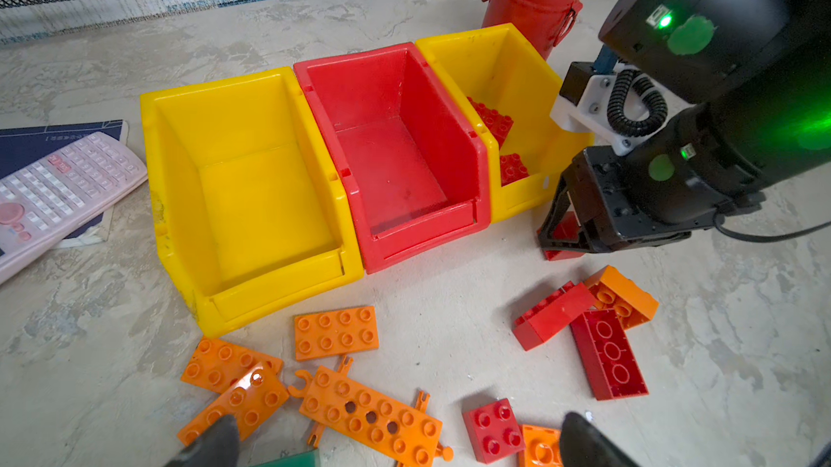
Left/right direction to push the pencil cup at (540, 11) to the orange plate at (340, 332): left.
Toward the pencil cup at (540, 11), the orange plate at (340, 332) must move in the image in this vertical direction: up.
